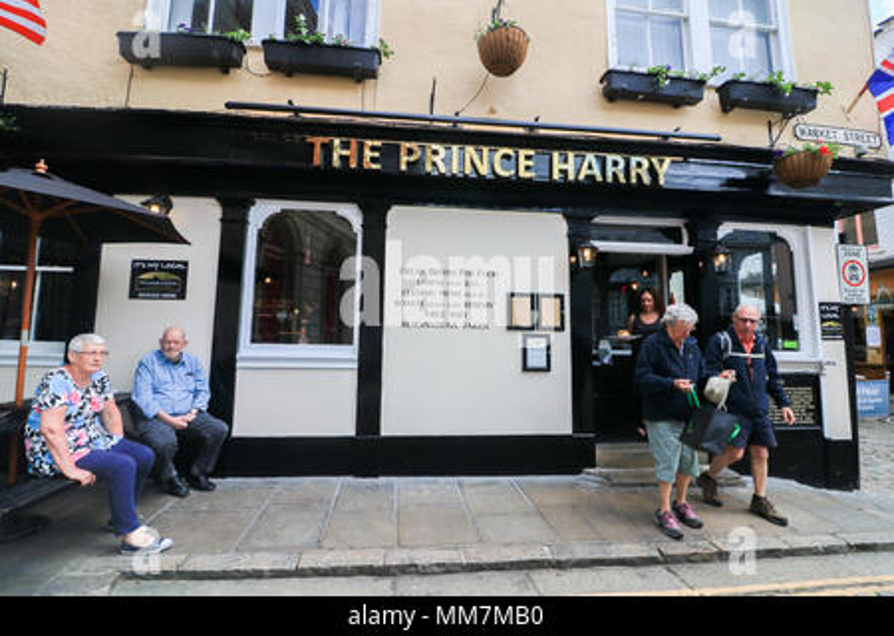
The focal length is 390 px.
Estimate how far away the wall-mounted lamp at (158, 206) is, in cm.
471.5
